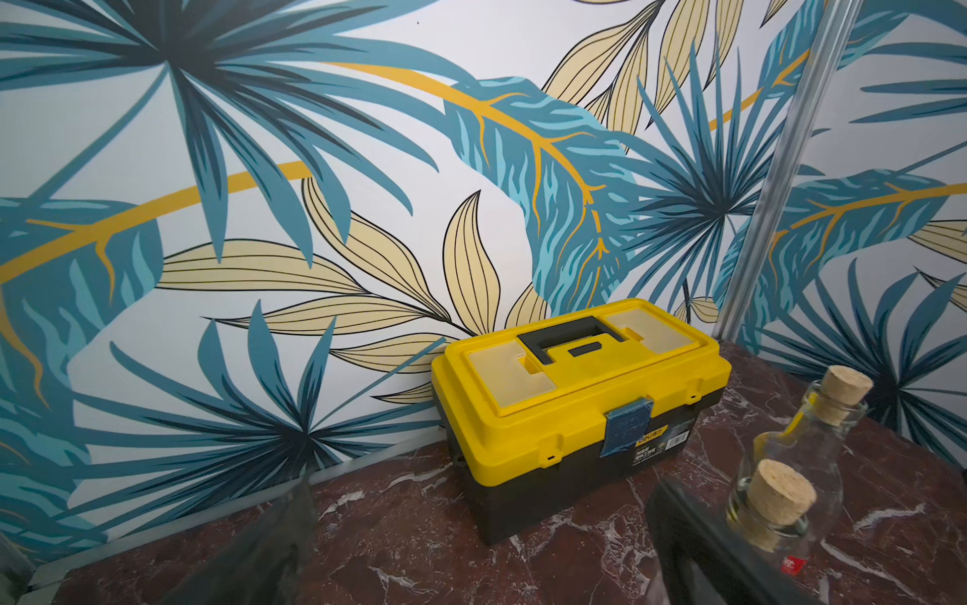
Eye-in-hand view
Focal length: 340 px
Operator: How far to go forward till I'm level with the cork near (x=847, y=385), in m?
Robot: Still 0.116 m.
Operator: Which way is the cork near (x=847, y=385), left or right of the gripper jaws?
Robot: Right for the cork near (x=847, y=385).
